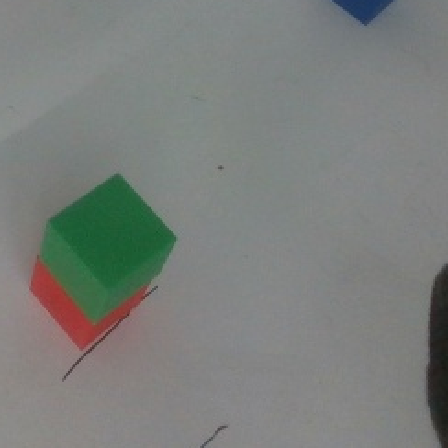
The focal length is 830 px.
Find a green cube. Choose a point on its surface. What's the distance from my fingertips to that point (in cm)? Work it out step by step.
Where the fingertips would meet: at (189, 330), depth ≈ 11.9 cm
Green cube: at (107, 237), depth ≈ 43.8 cm
Ahead = object depth - fingertip depth = 43.8 - 11.9 = 31.9 cm
Right of the fingertips ≈ -3.3 cm
Down from the fingertips ≈ 2.8 cm
Distance = √(ahead² + right² + down²) = √(31.9² + (-3.3)² + 2.8²) = 32.2 cm
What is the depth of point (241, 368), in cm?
51.6
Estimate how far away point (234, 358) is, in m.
0.52
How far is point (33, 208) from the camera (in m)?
0.56
